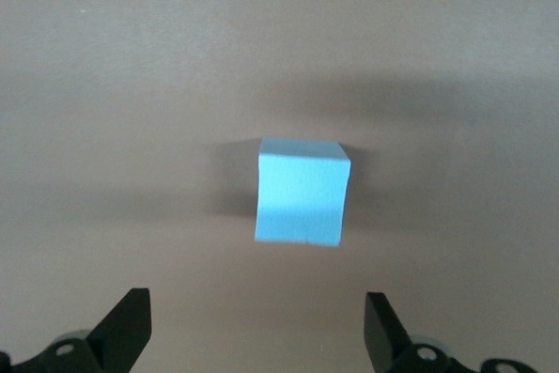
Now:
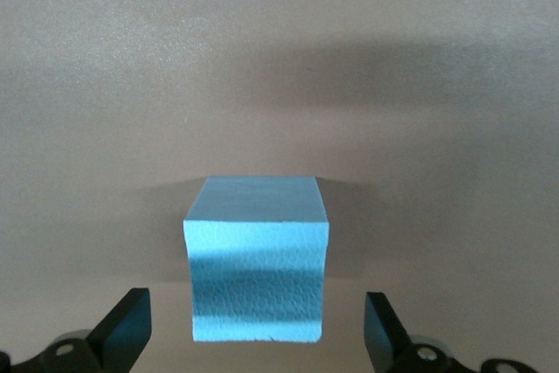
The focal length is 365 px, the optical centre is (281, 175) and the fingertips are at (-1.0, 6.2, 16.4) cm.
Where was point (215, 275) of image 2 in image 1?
[275, 195]
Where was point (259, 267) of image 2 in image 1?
[303, 190]
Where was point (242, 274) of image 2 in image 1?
[292, 196]
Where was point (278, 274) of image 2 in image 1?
[315, 196]
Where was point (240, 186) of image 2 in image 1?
[287, 144]
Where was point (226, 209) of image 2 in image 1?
[283, 153]
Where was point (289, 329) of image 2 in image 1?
[319, 235]
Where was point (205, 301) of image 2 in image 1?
[267, 212]
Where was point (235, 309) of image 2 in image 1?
[286, 219]
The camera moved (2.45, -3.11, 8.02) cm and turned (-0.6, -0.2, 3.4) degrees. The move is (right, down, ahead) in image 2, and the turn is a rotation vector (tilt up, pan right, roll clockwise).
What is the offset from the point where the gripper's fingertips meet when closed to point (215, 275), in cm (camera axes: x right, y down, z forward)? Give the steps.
Match in image 1: (275, 195)
Lens distortion: small
Without the rotation = (275, 195) rotated by (0.6, 0.2, -3.4) degrees = (277, 191)
Shift in y = 191 - 275 = -84 px
Pixels from centre = 191 - 175 = 16 px
Depth = (focal length * move down - pixels from centre * move ahead) / shift = (365 * (-3.11) - 16 * 8.02) / (-84) = (-1135.15 - 128.32) / (-84) = -1263.47 / (-84) = 15.0 cm
Right of the camera = (x - centre x) * depth / focal length = (215 - 281) * 15.0 / 365 = -2.7 cm
Down from the camera = (y - centre y) * depth / focal length = (275 - 175) * 15.0 / 365 = 4.1 cm
From the fingertips = (right, down, depth) - fingertips = (-2.7, 4.1, 15.0) - (-1.0, 6.2, 16.4) = (-1.7, -2.1, -1.4) cm
Between the fingers? no
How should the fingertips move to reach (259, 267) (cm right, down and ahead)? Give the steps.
Match in image 1: (303, 190)
Lens distortion: small
Without the rotation = (303, 190) rotated by (0.6, 0.2, -3.4) degrees = (305, 185)
Shift in y = 185 - 267 = -82 px
Pixels from centre = 185 - 175 = 10 px
Depth = (focal length * move down - pixels from centre * move ahead) / shift = (365 * (-3.11) - 10 * 8.02) / (-82) = (-1135.15 - 80.2) / (-82) = -1215.35 / (-82) = 14.8 cm
Right of the camera = (x - centre x) * depth / focal length = (259 - 281) * 14.8 / 365 = -0.9 cm
Down from the camera = (y - centre y) * depth / focal length = (267 - 175) * 14.8 / 365 = 3.7 cm
From the fingertips = (right, down, depth) - fingertips = (-0.9, 3.7, 14.8) - (-1.0, 6.2, 16.4) = (0.1, -2.5, -1.6) cm
Between the fingers? no
